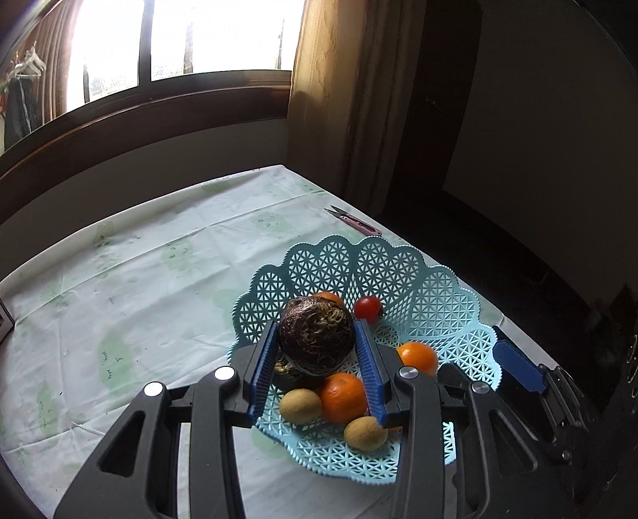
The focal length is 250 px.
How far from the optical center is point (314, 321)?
0.109m

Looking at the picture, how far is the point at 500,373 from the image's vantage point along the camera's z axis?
0.134 meters

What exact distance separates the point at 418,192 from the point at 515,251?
46.00 inches

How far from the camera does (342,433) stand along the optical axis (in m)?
0.142

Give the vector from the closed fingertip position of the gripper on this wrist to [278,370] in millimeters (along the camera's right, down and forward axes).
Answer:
(-25, 35, 19)

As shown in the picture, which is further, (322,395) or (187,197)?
(187,197)

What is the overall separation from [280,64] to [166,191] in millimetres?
610

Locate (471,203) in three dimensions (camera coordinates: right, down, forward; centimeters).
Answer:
(148.6, -57.7, 196.5)

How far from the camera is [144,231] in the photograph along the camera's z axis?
298 millimetres

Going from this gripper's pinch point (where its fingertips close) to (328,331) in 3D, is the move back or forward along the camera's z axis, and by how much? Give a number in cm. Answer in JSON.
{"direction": "back", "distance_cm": 2.3}

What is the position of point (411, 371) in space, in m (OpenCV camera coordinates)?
(0.033, 0.037, 0.076)

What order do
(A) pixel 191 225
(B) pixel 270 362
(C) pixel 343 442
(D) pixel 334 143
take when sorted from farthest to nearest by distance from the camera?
(D) pixel 334 143, (A) pixel 191 225, (C) pixel 343 442, (B) pixel 270 362

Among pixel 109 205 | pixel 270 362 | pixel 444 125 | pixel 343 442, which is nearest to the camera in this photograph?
pixel 270 362

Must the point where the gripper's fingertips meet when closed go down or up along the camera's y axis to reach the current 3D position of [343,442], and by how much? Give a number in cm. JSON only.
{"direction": "down", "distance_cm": 8.5}

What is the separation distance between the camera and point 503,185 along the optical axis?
164.3cm

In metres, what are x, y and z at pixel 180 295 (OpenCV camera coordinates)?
(-0.145, 0.033, 0.232)

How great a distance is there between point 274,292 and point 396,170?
1398 millimetres

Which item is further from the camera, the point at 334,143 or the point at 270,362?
the point at 334,143

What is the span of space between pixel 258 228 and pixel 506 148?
227.0 centimetres

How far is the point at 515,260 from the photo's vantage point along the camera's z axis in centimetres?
164.7

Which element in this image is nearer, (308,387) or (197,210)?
(308,387)

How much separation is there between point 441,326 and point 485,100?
7.560 feet

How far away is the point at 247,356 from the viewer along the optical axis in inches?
3.50

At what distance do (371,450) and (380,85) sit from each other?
0.906 meters

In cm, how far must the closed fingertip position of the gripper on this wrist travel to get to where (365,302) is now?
10.2

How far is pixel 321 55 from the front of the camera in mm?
557

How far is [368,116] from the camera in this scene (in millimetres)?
699
